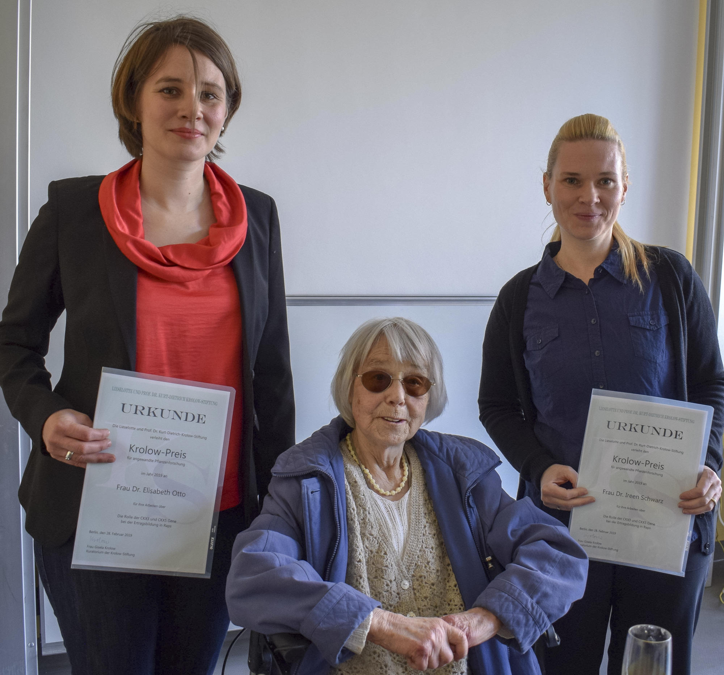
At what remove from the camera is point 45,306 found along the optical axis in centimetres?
145

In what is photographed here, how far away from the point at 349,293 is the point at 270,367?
1243 millimetres

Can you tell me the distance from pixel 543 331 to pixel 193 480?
98cm

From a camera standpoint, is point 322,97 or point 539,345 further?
point 322,97

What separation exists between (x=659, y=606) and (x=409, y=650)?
2.32 feet

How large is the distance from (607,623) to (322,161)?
2047mm

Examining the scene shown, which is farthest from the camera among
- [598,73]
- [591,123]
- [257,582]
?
[598,73]

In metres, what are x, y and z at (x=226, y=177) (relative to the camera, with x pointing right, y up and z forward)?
(-0.35, 0.41, 1.65)

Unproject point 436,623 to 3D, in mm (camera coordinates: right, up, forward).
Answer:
(158, -611, 1385)

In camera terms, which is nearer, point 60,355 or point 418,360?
point 418,360

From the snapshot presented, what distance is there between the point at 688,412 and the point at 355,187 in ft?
5.81

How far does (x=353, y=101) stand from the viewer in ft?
9.32

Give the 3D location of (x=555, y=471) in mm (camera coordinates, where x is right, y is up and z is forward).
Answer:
(490, -339, 1642)

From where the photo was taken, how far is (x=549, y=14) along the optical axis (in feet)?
10.3

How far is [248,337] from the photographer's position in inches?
59.9

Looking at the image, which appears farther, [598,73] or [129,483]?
[598,73]

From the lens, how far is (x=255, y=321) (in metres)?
1.56

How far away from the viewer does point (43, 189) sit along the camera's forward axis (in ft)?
8.11

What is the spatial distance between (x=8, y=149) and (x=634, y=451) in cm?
231

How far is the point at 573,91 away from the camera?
322cm

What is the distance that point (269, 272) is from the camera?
1.66 meters

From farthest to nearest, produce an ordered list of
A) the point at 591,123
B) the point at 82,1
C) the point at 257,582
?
the point at 82,1, the point at 591,123, the point at 257,582

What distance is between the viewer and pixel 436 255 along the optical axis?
3025 mm
